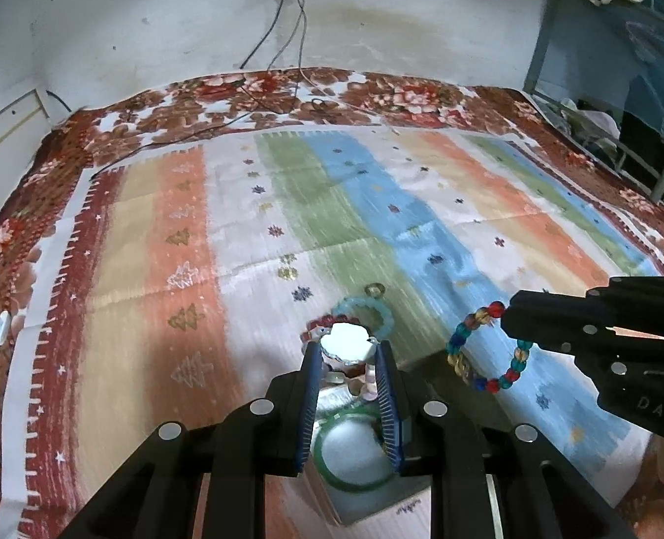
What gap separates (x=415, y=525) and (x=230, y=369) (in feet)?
0.697

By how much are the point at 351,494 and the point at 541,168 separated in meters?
1.009

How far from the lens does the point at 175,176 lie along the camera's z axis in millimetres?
491

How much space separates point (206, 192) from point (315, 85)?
64.0cm

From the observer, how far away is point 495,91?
3.281 ft

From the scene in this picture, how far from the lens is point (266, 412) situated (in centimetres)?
7.4

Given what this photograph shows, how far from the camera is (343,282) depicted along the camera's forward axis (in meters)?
0.352

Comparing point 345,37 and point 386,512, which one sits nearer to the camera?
point 386,512

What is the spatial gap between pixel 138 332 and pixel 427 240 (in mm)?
392

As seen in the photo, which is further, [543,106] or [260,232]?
[543,106]

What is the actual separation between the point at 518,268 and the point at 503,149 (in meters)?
0.619

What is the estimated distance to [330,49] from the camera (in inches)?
34.42

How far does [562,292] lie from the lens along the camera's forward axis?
367 millimetres

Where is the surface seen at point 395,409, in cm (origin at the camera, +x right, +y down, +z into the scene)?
(1.8, 3.9, 7.7)

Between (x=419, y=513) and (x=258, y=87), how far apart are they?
3.520 ft

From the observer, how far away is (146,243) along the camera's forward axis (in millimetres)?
367

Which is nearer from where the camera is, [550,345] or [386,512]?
[550,345]

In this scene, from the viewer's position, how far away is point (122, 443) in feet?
0.605

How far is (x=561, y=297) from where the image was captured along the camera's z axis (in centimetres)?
12.0

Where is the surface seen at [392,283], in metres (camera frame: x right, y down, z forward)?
(0.073, 0.017, 0.358)

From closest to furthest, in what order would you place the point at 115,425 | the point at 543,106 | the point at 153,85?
the point at 115,425 < the point at 153,85 < the point at 543,106

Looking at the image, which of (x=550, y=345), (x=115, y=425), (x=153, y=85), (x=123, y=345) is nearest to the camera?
(x=550, y=345)

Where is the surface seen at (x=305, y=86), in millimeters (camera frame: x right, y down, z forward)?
(-93, -598, 856)
